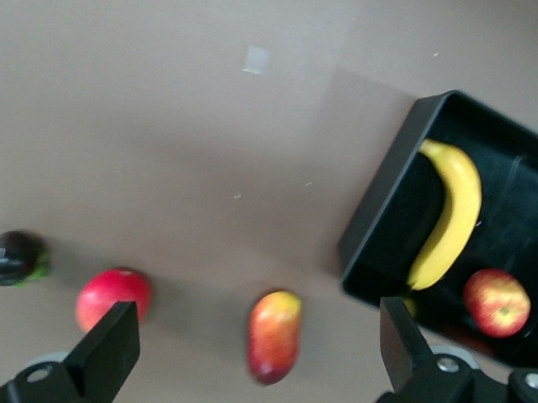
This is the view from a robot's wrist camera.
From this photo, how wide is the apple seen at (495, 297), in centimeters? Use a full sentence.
Width-wise, the apple seen at (495, 297) comes in at 6.9 cm.
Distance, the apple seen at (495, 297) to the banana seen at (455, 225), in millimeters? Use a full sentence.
Going straight from the apple seen at (495, 297) to the banana seen at (455, 225) covers 97 mm.
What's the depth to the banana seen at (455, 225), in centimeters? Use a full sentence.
From the viewpoint of this photo, the banana seen at (455, 225) is 48.9 cm away.
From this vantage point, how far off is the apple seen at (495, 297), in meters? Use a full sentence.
The apple seen at (495, 297) has a depth from the camera of 0.485 m.
